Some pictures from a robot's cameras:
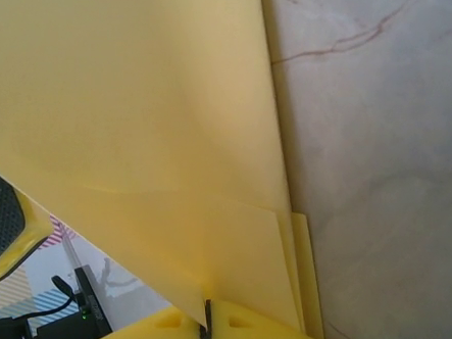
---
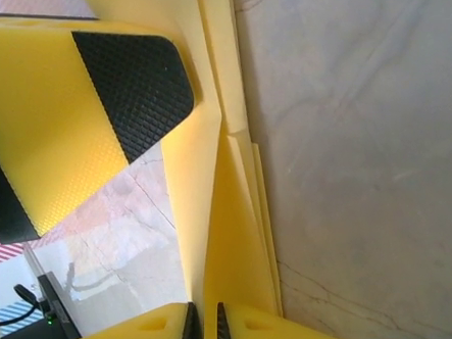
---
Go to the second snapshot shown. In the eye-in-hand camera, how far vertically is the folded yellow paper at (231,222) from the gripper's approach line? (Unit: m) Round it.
0.03 up
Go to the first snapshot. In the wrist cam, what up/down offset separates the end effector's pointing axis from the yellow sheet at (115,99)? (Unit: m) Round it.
0.05 up
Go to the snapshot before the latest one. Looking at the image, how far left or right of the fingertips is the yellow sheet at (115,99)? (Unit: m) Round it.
0.02 left
